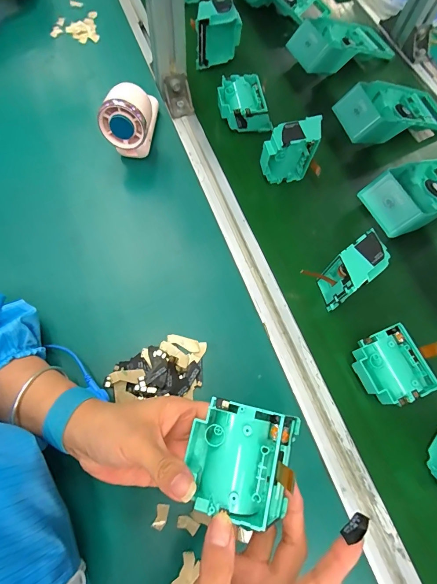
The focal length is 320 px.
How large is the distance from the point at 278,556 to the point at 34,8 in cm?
85.6

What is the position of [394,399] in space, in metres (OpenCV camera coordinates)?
(0.178, 0.108, 0.320)

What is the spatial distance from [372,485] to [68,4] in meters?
0.856

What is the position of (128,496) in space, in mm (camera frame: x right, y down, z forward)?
(-86, 195, 303)

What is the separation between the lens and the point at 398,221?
0.401 meters

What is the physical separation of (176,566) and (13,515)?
0.168 meters

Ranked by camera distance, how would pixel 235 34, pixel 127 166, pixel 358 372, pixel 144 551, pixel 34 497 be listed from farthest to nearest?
pixel 235 34 > pixel 127 166 > pixel 358 372 > pixel 144 551 > pixel 34 497

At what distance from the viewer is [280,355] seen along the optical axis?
1.177 ft

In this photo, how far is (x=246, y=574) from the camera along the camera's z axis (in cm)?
22.7

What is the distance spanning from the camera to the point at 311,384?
0.351m

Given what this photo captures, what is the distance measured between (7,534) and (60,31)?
0.690 m

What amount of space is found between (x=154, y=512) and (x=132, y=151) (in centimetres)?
42.1

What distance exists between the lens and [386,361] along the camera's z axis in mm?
333

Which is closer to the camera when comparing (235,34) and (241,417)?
(241,417)

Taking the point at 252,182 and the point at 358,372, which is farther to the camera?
the point at 252,182

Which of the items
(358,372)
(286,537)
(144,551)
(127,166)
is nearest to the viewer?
(286,537)

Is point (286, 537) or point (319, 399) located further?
point (319, 399)

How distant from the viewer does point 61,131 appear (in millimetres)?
475

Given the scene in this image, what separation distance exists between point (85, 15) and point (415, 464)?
832 millimetres

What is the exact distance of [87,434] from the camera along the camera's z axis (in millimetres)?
242

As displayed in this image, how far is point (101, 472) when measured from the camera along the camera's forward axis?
24.8 cm

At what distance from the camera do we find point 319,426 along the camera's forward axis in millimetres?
333

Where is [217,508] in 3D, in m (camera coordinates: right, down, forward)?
(-0.001, 0.145, 0.213)
